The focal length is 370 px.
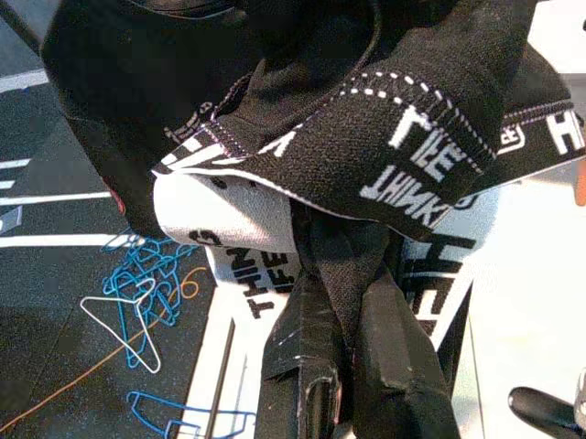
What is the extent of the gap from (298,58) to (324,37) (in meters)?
0.010

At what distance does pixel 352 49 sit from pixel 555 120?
6.1 cm

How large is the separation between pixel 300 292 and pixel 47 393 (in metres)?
1.150

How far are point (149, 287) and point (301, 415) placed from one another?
107.4cm

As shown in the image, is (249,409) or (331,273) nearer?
(331,273)

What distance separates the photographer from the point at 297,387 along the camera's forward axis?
0.199 ft

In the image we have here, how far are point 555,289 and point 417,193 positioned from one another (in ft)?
2.903

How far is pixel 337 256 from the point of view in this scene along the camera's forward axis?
0.072 metres

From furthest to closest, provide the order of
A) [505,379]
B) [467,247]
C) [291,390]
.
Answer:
[505,379]
[467,247]
[291,390]

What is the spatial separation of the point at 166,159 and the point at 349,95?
0.186ft

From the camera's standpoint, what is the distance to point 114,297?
104.9 centimetres

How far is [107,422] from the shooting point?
0.852 meters

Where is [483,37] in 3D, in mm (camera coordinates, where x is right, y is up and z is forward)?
(37, 36, 73)

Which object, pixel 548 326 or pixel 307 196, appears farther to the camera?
pixel 548 326

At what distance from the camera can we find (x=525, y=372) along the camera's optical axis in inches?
27.94

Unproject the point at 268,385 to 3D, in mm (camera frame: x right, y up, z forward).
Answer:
(-5, -29, 65)

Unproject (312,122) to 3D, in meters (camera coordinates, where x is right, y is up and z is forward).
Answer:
(0.003, 0.018, 0.067)

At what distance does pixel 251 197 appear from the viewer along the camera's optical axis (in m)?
0.085

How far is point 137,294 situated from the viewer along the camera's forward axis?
103.6 cm

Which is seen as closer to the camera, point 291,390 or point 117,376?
point 291,390

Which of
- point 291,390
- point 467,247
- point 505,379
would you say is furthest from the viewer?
point 505,379

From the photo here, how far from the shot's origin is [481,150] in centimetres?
7.1

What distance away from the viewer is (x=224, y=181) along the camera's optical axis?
8.7 centimetres
